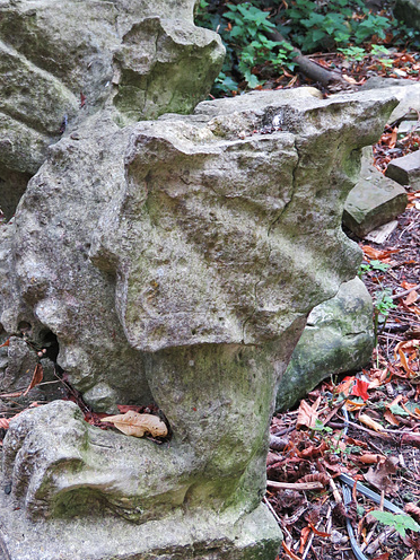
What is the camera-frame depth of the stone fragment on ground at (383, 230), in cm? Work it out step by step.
Opposite edges: (364, 239), (398, 220)
Real size across the line of sight ≈ 21.5 cm
Apparent size = √((398 − 364)² + (239 − 220)²) = 39 px
Focal length ≈ 690 px
Distance = focal length × real size / apparent size = 690 × 21.5 / 39 = 380.4 cm
